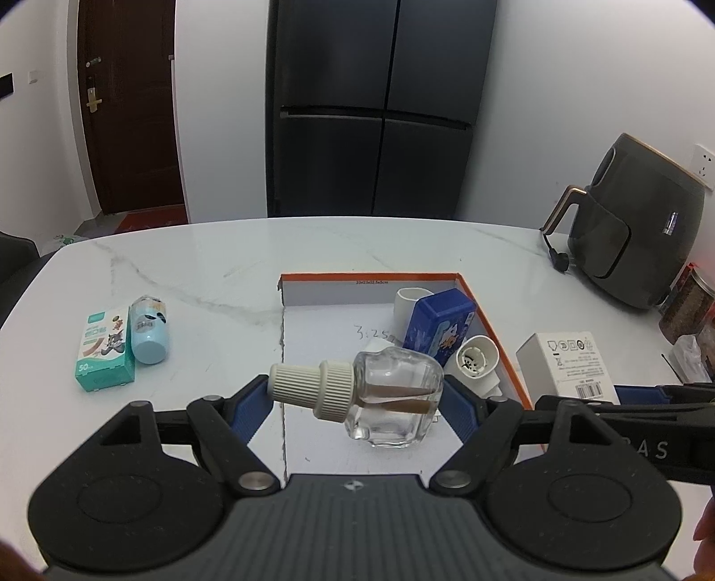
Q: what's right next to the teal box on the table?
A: A light blue cylindrical container is right next to it.
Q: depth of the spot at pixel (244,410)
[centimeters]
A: 11
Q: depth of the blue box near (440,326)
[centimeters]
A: 30
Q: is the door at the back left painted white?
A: No, the door at the back left is dark brown.
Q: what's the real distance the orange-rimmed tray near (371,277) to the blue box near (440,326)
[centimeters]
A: 13
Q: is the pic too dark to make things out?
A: no, it's brightly lit
